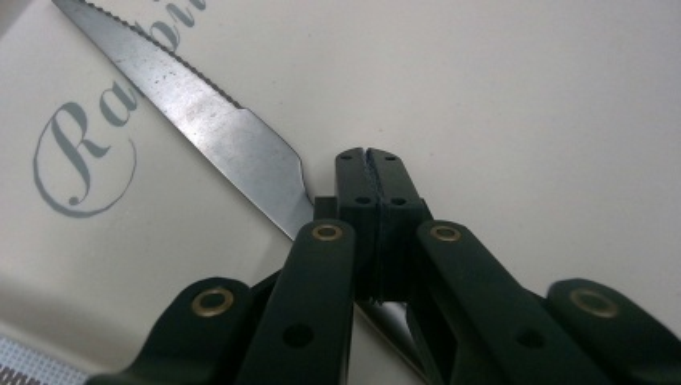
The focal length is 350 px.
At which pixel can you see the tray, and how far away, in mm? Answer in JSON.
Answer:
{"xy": [521, 103], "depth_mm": 127}

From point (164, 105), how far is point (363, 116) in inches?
2.59

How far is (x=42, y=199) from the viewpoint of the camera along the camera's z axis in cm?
10.2

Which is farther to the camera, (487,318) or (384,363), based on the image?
(384,363)

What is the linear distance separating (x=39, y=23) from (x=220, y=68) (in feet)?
0.199

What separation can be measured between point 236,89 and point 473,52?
88 mm

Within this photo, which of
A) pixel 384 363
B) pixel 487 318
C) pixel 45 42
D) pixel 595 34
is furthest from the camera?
pixel 595 34

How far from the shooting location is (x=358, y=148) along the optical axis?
0.382ft

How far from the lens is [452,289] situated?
0.059 m

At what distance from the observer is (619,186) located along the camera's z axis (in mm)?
123

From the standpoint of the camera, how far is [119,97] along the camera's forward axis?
11.2 centimetres

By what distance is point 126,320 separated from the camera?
0.318 ft

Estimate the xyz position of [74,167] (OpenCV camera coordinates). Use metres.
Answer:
(-0.081, -0.008, 0.105)

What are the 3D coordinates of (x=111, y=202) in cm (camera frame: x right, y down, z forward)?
(-6.9, 0.3, 10.4)

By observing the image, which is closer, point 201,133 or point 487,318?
point 487,318

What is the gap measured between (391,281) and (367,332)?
0.022 metres

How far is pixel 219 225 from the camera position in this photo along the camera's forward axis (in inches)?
4.18

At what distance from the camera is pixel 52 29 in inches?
4.52
